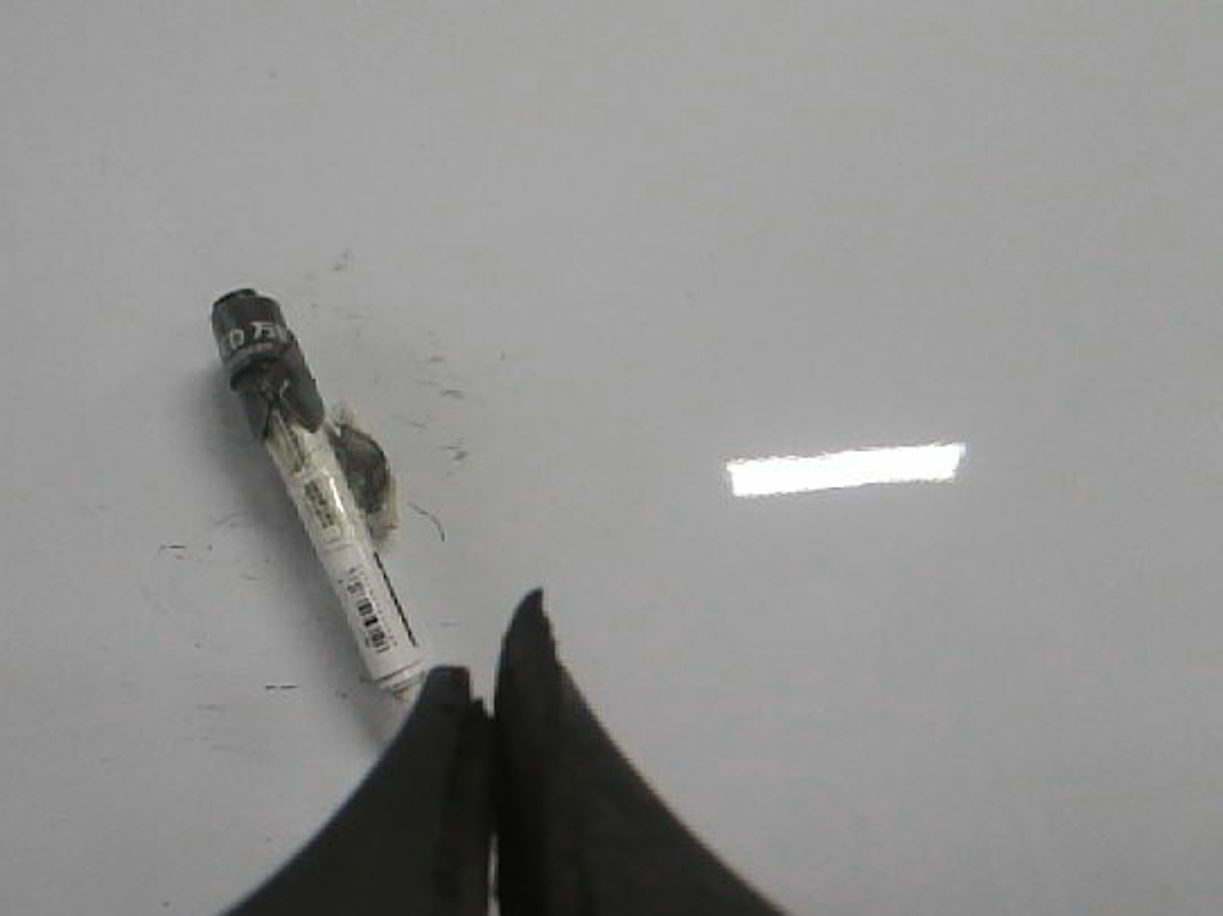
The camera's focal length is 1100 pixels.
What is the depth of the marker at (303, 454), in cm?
29.6
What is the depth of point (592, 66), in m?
0.333
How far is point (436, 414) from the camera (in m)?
0.326
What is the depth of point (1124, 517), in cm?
31.6
